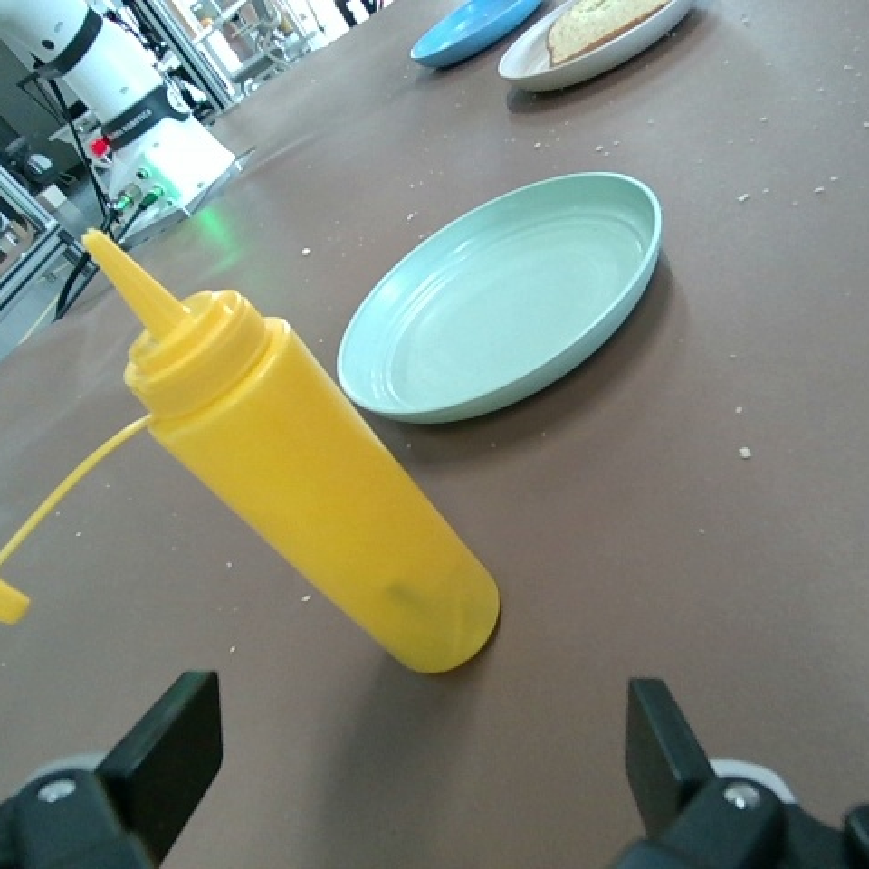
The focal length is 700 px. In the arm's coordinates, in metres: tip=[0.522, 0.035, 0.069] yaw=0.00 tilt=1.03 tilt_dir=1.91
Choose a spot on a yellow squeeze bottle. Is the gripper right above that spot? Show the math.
Yellow squeeze bottle: pixel (245, 406)
Spot straight below the gripper: (558, 794)
Offset right in the image ~ -0.022 m
Offset up in the image ~ 0.055 m
Image right, in the arm's axes = (cos(yaw), sin(yaw)) = (cos(0.00), sin(0.00)) = (1.000, 0.000)
Image up, in the arm's axes = (-sin(yaw), cos(yaw)) = (0.000, 1.000)
Move = offset right * image right + offset up * image up = -0.022 * (1.000, 0.000) + 0.055 * (0.000, 1.000) = (-0.022, 0.055) m
Goal = tip + move = (0.522, 0.035) + (-0.022, 0.055) = (0.500, 0.090) m
Distance to move = sqrt((-0.022)**2 + 0.055**2) = 0.059 m
Lined up (within 0.02 m)? 0.059 >= 0.02, so no
